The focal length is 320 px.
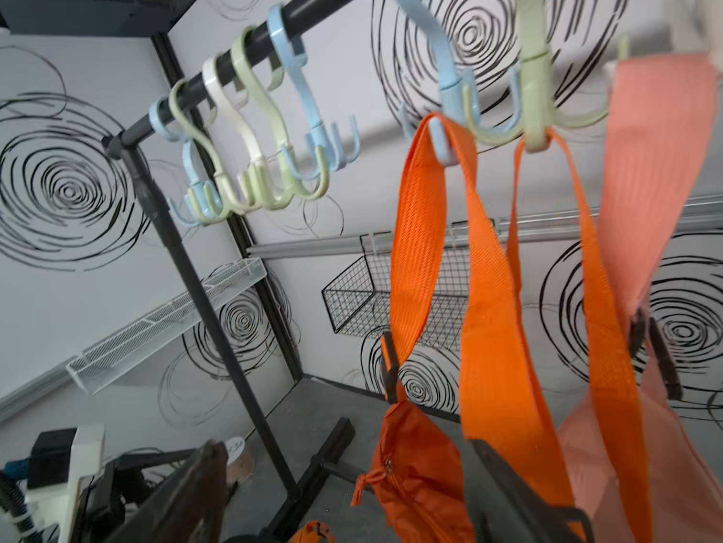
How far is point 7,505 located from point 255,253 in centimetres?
70.3

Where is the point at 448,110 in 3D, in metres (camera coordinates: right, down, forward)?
(0.051, -0.089, 0.193)

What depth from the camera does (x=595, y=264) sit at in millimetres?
175

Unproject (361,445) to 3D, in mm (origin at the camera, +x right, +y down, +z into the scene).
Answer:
(-1, 377, 742)

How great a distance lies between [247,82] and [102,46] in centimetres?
70.1

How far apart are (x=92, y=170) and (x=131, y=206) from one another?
9.4 cm

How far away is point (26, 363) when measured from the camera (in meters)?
0.558

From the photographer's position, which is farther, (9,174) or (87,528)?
(9,174)

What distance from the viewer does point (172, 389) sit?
0.768 meters

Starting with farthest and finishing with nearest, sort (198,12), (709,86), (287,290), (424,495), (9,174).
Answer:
(287,290), (198,12), (9,174), (424,495), (709,86)

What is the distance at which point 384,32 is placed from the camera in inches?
19.64

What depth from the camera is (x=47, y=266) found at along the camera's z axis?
584mm

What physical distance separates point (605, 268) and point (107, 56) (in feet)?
3.095

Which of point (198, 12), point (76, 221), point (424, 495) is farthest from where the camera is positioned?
point (198, 12)

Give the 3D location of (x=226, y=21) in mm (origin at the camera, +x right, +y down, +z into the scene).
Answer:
(-275, -473, 638)

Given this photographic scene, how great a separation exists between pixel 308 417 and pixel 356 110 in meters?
0.717

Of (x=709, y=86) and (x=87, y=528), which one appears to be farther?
(x=87, y=528)

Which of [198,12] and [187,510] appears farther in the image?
[198,12]

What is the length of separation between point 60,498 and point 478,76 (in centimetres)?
62.4

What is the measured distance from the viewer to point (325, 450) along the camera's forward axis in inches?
27.82

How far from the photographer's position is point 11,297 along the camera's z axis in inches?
21.42

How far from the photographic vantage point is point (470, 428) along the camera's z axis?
17.1cm

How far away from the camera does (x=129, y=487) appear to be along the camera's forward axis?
0.323m
